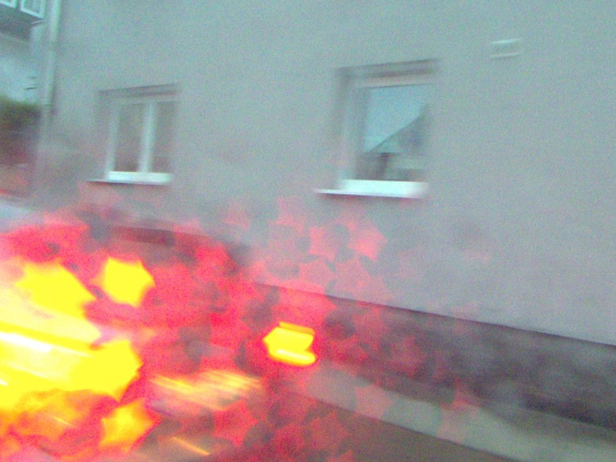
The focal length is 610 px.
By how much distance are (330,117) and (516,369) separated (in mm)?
3410

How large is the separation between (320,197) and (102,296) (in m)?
3.96

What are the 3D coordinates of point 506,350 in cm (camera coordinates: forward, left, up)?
(436, -148, -86)

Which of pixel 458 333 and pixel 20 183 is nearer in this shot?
pixel 458 333

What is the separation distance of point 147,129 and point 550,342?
21.7 ft

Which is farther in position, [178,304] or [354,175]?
[354,175]

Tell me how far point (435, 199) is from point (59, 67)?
24.3ft

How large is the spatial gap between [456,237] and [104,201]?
5765 mm

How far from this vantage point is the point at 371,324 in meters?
5.31

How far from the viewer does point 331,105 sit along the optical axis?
22.0ft

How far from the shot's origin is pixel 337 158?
22.1 ft

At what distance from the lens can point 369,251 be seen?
617cm

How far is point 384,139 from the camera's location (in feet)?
21.8

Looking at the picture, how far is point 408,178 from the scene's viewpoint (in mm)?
6193

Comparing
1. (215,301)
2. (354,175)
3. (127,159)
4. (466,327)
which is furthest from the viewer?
(127,159)

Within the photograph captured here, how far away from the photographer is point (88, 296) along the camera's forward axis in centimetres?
287

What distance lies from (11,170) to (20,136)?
21.1 inches

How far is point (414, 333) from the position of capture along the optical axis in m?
4.95

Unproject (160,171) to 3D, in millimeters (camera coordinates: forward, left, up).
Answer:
(9017, 2033, 799)

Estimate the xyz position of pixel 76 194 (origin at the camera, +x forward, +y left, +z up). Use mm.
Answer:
(9932, 3459, 513)

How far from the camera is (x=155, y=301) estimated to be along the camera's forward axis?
10.0 feet

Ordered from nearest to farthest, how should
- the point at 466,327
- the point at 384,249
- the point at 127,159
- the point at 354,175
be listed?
1. the point at 466,327
2. the point at 384,249
3. the point at 354,175
4. the point at 127,159

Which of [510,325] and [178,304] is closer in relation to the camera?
[178,304]
